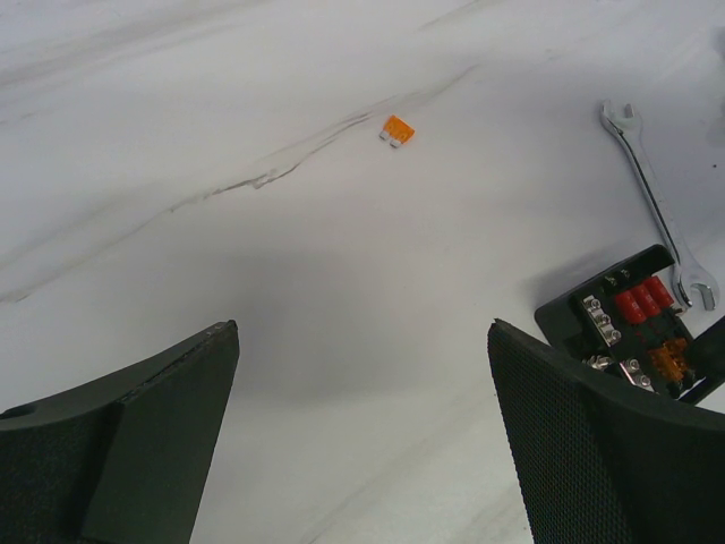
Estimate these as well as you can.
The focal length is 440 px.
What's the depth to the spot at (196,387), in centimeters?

It's roughly 11.6 cm from the lens.

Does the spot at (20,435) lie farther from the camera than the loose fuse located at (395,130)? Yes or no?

no

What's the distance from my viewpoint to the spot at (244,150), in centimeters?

It's about 26.8 cm away.

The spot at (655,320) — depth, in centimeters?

Approximately 25.7 cm.

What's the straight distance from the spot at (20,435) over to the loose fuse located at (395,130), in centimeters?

Close to 27.0 cm.

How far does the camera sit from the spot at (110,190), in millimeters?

Somewhere near 243 mm.

